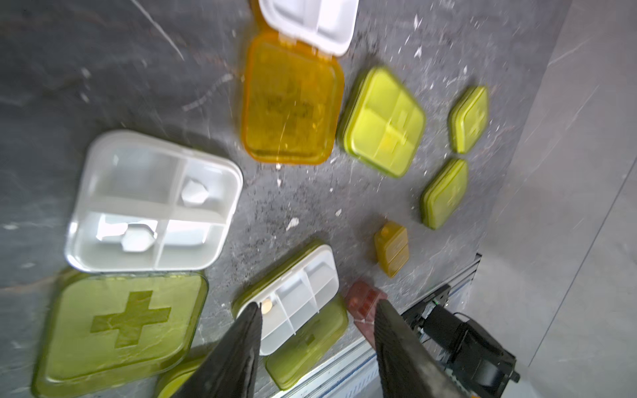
If the gripper visits the cross-marked lid near (383,120) and then comes home, is the homeward part of the trip rightward as seen from the wrist camera?

No.

Suppose a check flags an error unless the cross-marked lid near (383,120) sits right of the gripper from the camera's view. Would the check pass?

Yes.

